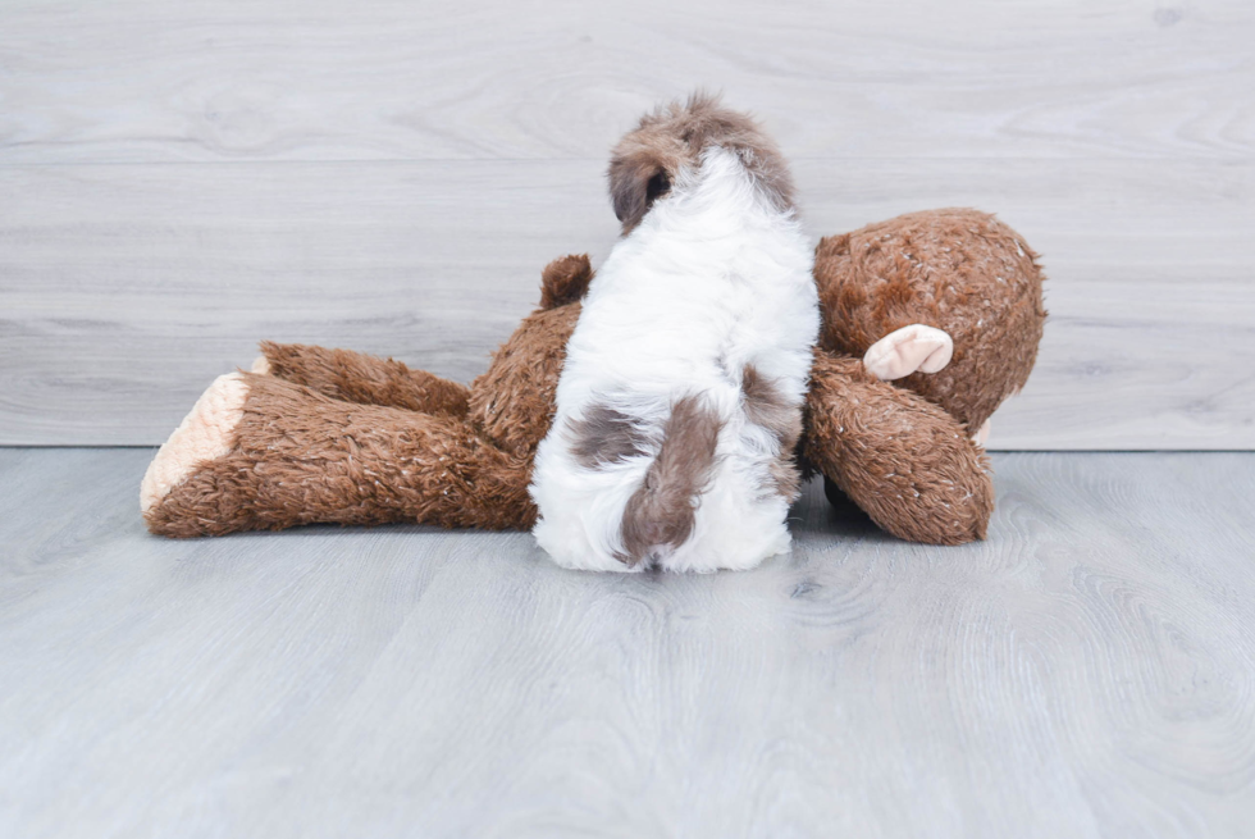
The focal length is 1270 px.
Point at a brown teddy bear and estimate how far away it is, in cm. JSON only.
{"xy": [500, 422], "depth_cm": 70.7}
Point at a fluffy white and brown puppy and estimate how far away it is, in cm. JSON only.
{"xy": [684, 358], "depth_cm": 63.7}
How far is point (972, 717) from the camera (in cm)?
52.4
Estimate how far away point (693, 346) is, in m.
0.639
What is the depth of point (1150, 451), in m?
0.880
